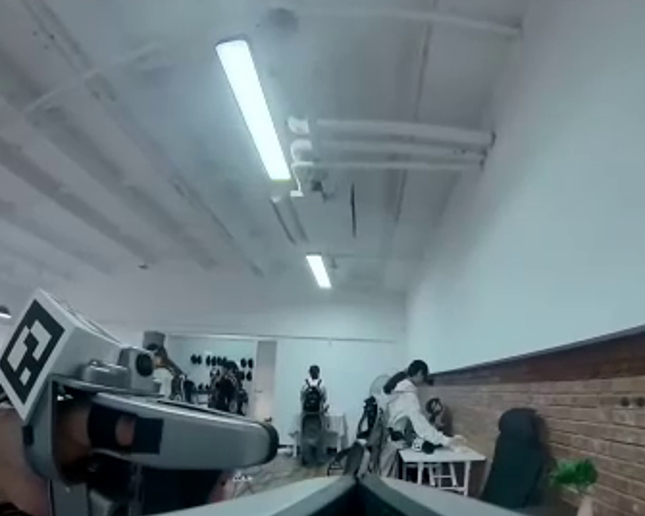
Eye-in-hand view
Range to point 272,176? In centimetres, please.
255.5cm
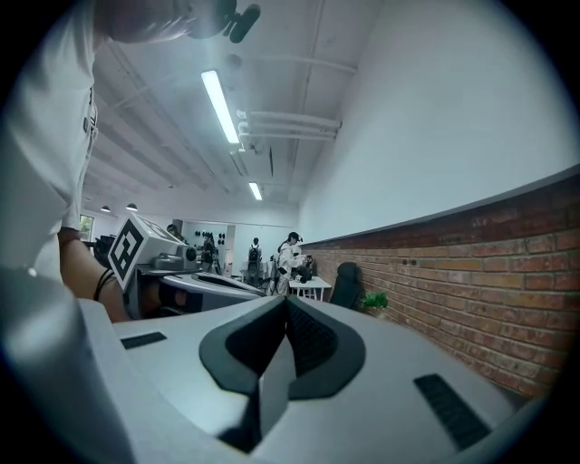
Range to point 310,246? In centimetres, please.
369.9cm
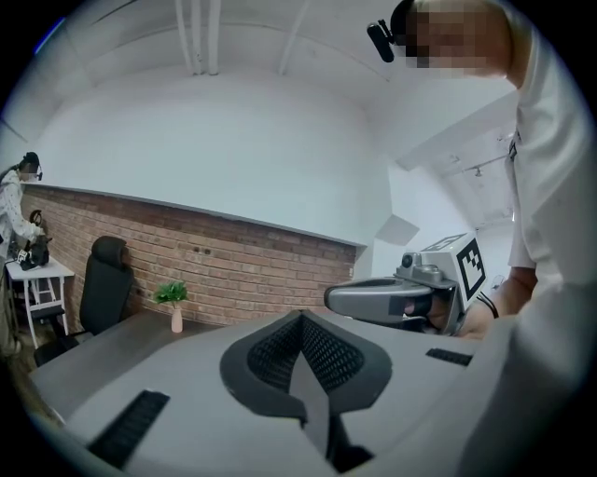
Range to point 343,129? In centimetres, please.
111.3cm
